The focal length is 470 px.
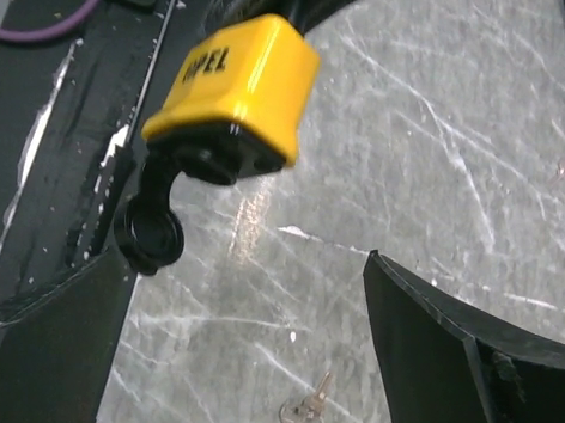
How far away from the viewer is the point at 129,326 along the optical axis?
35.4 cm

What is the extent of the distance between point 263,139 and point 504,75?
46.9 cm

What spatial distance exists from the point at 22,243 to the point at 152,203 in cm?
25.9

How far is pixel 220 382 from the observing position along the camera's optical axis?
1.205ft

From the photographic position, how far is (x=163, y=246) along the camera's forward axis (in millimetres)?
131

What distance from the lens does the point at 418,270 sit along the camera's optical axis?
1.426 ft

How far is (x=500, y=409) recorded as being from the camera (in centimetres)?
6.7

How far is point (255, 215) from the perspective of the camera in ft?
1.306

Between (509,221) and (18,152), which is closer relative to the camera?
(18,152)

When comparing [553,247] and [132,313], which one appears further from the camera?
[553,247]

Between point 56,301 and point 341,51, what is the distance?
402 mm

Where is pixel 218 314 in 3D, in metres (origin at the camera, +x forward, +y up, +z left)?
(0.376, -0.083, 0.052)

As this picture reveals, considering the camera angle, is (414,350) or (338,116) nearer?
(414,350)

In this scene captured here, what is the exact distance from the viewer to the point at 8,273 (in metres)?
0.332

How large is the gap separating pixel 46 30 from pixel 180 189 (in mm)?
163

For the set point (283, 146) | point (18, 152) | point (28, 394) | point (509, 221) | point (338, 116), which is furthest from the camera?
point (509, 221)

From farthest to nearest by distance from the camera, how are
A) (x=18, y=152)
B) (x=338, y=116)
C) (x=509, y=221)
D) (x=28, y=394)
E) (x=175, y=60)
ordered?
(x=509, y=221) → (x=338, y=116) → (x=175, y=60) → (x=18, y=152) → (x=28, y=394)

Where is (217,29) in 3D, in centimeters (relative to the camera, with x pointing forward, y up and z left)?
(14.8, 5.8, 2.1)

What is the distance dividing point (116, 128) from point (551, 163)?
43.2 cm

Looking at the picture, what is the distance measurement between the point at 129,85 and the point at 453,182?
31.0 cm

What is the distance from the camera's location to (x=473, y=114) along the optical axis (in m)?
0.482

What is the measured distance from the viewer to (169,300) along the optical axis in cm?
36.6

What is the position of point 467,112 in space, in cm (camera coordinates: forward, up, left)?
(48.0, 9.9, -18.5)
